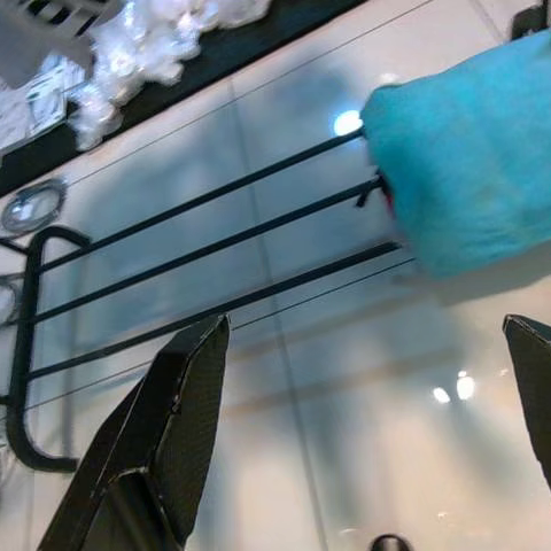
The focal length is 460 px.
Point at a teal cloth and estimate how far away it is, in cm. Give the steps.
Position in the image: (497, 161)
Opposite edges: (470, 60), (534, 245)
Span in the image = sqrt((534 - 470)**2 + (245 - 60)**2) = 196 px
True span ~ 25.5 cm
Distance from the camera = focal length * true span / span in the image = 460 * 25.5 / 196 = 59.8 cm
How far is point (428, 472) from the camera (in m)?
0.62
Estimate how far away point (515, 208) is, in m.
0.56
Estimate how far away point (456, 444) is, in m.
0.63
